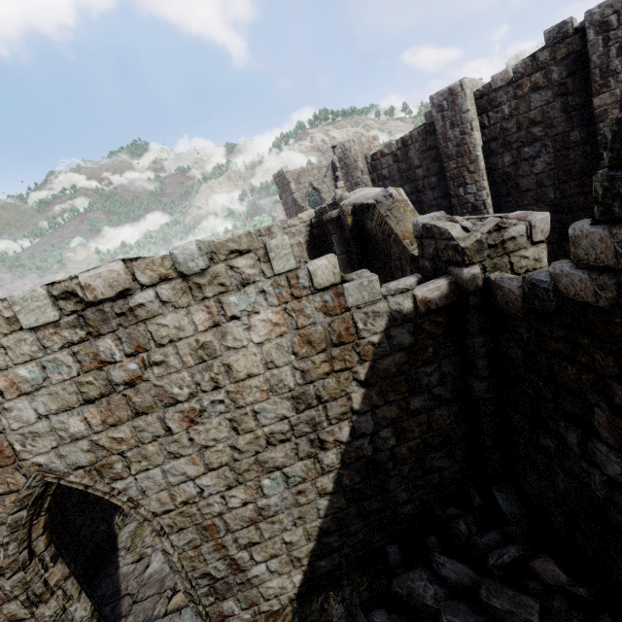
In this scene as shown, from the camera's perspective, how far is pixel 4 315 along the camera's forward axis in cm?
389

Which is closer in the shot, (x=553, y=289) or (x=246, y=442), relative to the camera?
(x=553, y=289)

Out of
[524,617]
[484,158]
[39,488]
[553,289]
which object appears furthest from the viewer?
[484,158]

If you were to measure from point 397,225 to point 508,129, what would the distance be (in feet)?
23.0

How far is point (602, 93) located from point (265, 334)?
434 inches

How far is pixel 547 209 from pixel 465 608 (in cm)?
1124

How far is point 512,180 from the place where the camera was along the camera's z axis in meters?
10.7

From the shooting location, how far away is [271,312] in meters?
4.43

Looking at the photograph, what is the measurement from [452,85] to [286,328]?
11.2m

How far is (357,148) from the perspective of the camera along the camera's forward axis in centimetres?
1421

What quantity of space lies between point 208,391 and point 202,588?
3.69 meters

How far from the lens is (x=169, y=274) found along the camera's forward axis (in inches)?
162

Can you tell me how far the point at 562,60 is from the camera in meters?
8.80

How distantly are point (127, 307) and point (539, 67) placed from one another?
41.5 feet

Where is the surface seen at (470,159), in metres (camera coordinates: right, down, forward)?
(5.67, -5.36, 11.03)

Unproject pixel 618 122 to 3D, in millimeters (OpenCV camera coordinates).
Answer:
(2249, -1375, 2273)

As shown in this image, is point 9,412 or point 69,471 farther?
point 69,471

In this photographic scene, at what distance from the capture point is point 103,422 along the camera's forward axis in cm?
432

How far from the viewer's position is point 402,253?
6.79 m

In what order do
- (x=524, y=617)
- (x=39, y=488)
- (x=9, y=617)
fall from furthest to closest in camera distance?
(x=9, y=617)
(x=39, y=488)
(x=524, y=617)

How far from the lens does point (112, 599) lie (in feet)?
22.3

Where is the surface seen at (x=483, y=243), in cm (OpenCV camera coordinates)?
(237, -93, 427)

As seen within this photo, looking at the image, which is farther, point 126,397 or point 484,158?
point 484,158
